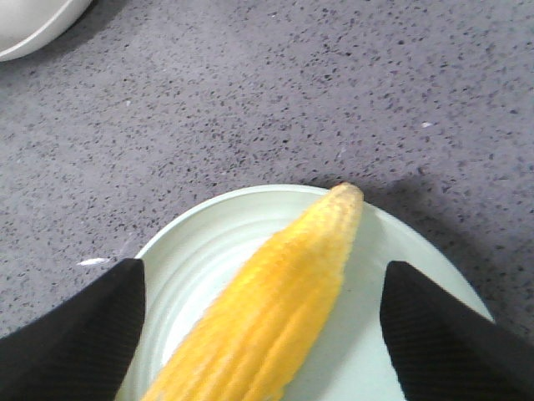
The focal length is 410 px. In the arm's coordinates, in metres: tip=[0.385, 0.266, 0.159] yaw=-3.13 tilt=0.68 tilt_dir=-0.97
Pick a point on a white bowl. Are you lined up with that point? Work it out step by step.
White bowl: at (30, 22)
Going straight down, the gripper lands at: (302, 285)
Gap right in the picture ≈ -0.224 m
Gap up in the picture ≈ 0.181 m
Picture right, in the arm's axes = (cos(yaw), sin(yaw)) = (cos(-3.13), sin(-3.13)) = (-1.000, -0.012)
Picture up, in the arm's axes = (-sin(yaw), cos(yaw)) = (0.012, -1.000)
Move = gap right × picture right + gap up × picture up = -0.224 × (-1.000, -0.012) + 0.181 × (0.012, -1.000) = (0.226, -0.178) m
Target = tip + move = (0.385, 0.266) + (0.226, -0.178) = (0.611, 0.088) m
Distance to move = √(0.226² + (-0.178)²) = 0.288 m
Lined up (within 0.02 m)? 0.288 ≥ 0.02, so no
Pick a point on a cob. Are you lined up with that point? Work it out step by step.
Cob: at (245, 350)
Going straight down, the gripper lands at: (302, 285)
Gap right in the picture ≈ -0.021 m
Gap up in the picture ≈ -0.024 m
Picture right, in the arm's axes = (cos(yaw), sin(yaw)) = (cos(-3.13), sin(-3.13)) = (-1.000, -0.012)
Picture up, in the arm's axes = (-sin(yaw), cos(yaw)) = (0.012, -1.000)
Move = gap right × picture right + gap up × picture up = -0.021 × (-1.000, -0.012) + (-0.024) × (0.012, -1.000) = (0.021, 0.024) m
Target = tip + move = (0.385, 0.266) + (0.021, 0.024) = (0.406, 0.290) m
Distance to move = √(0.021² + 0.024²) = 0.032 m
Lined up (within 0.02 m)? 0.032 ≥ 0.02, so no
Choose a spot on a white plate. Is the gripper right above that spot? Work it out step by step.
White plate: at (193, 256)
Going straight down, the gripper lands at: (302, 285)
Gap right in the picture ≈ -0.064 m
Gap up in the picture ≈ 0.011 m
Picture right, in the arm's axes = (cos(yaw), sin(yaw)) = (cos(-3.13), sin(-3.13)) = (-1.000, -0.012)
Picture up, in the arm's axes = (-sin(yaw), cos(yaw)) = (0.012, -1.000)
Move = gap right × picture right + gap up × picture up = -0.064 × (-1.000, -0.012) + 0.011 × (0.012, -1.000) = (0.064, -0.010) m
Target = tip + move = (0.385, 0.266) + (0.064, -0.010) = (0.449, 0.256) m
Distance to move = √(0.064² + (-0.010)²) = 0.065 m
Lined up (within 0.02 m)? 0.065 ≥ 0.02, so no
